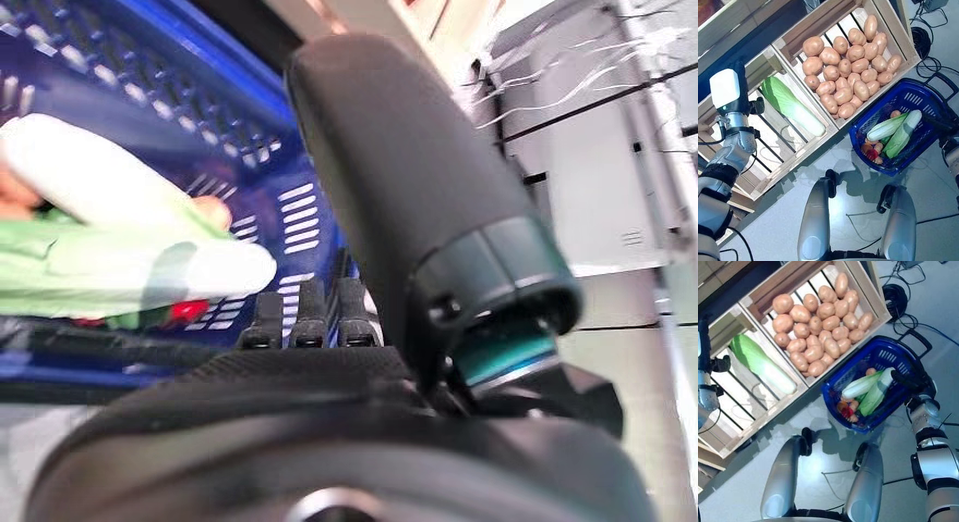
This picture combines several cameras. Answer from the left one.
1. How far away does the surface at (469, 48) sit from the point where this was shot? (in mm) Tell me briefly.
About 307 mm.
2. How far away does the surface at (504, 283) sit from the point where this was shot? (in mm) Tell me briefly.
About 50 mm.
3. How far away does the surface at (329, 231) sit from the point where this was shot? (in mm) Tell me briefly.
About 383 mm.
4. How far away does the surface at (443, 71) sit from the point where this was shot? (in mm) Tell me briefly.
About 298 mm.
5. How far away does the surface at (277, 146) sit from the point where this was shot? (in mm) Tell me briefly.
About 408 mm.
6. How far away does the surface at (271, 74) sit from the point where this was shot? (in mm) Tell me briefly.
About 340 mm.
